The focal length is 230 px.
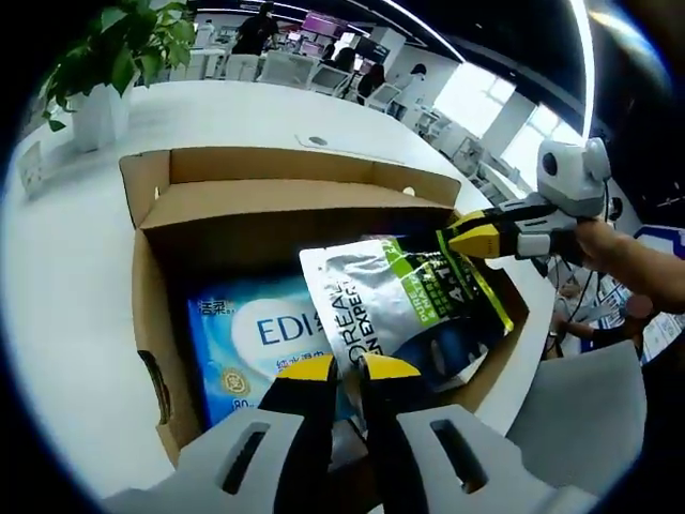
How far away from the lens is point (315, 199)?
0.554 ft

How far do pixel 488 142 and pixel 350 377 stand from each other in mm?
5363

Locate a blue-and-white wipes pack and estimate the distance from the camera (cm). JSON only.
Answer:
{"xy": [253, 348], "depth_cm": 12.2}

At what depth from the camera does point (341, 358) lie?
118mm

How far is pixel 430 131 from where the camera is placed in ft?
13.052

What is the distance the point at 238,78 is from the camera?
1.726 m

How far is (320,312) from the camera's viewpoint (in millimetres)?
130

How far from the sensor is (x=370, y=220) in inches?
7.01

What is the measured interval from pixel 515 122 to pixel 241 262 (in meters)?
5.448

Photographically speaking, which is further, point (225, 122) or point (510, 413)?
point (225, 122)

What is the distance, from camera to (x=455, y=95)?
3986mm

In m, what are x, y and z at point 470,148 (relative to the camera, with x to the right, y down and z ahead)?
(2.599, -2.293, 3.987)

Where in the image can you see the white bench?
(64, 321)

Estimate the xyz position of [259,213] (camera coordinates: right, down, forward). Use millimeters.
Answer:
(-50, -23, 118)

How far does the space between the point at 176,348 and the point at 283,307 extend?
8.1cm

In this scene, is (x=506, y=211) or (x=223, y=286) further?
(x=506, y=211)

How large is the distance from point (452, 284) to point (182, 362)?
199 mm

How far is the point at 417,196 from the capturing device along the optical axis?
0.286m
